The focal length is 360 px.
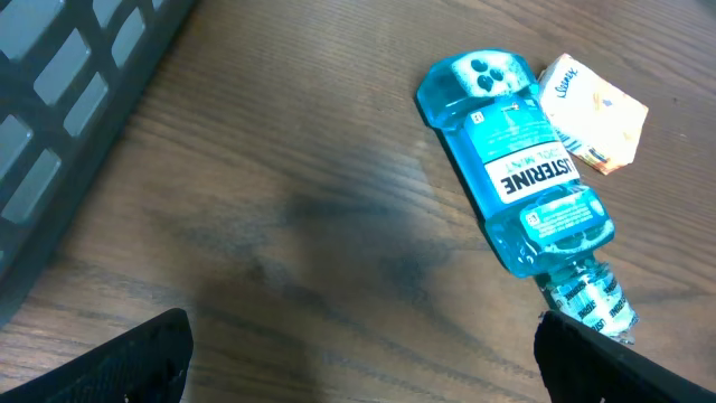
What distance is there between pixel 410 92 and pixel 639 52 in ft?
0.752

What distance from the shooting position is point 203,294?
174 mm

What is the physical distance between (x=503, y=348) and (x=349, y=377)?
8.6 centimetres

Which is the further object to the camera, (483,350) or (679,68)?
(679,68)

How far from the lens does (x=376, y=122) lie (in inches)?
9.04

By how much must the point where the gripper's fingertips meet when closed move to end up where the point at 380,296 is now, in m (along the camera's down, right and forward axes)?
(0.016, 0.012, 0.097)

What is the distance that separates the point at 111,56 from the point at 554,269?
0.788 ft

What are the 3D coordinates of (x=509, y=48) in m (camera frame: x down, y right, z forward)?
(-0.119, 0.115, 0.280)

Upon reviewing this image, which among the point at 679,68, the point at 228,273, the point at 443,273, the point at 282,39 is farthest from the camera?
the point at 679,68

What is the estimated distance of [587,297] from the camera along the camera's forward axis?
0.192m

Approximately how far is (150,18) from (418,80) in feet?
0.527

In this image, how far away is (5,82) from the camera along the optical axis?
0.349 feet

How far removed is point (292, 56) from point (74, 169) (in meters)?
0.137

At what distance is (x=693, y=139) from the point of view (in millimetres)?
288

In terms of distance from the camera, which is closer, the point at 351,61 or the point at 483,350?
the point at 483,350

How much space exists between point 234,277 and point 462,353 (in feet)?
0.409

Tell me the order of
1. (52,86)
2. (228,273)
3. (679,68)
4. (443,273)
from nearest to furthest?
1. (52,86)
2. (228,273)
3. (443,273)
4. (679,68)

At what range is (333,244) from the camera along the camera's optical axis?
7.74 inches

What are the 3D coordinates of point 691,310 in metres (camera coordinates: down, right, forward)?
(0.069, 0.212, 0.231)

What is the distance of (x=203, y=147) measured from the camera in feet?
0.655

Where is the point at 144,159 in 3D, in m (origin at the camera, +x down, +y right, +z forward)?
(-0.023, -0.114, 0.191)

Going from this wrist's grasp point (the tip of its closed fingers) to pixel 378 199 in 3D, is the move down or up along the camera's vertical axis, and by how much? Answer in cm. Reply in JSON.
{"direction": "up", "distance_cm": 3.5}

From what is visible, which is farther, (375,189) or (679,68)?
(679,68)

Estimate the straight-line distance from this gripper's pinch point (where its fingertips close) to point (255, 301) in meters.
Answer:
0.099

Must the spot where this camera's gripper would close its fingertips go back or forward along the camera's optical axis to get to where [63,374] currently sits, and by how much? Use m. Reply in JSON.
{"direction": "back", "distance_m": 0.032}

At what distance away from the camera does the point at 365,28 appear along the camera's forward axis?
255mm

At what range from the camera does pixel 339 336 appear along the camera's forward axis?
181mm
